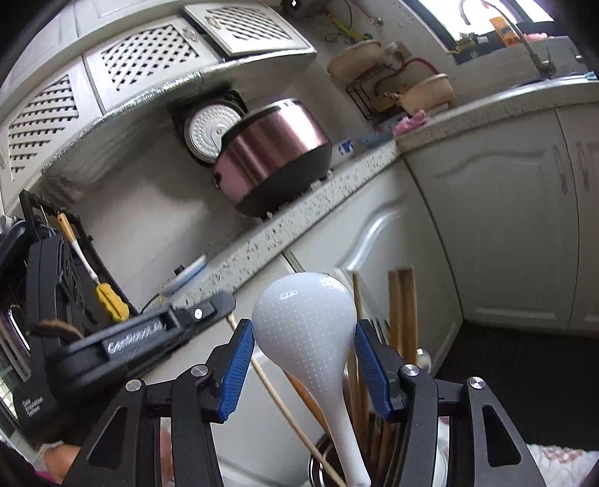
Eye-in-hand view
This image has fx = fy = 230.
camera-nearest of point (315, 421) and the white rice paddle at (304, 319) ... The white rice paddle at (304, 319)
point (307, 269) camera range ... 39.7 centimeters
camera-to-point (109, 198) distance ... 59.2 centimeters
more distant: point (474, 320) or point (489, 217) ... Point (474, 320)
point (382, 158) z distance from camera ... 49.6 centimeters
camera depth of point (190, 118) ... 60.9 centimeters
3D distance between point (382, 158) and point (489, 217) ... 32.8 centimeters
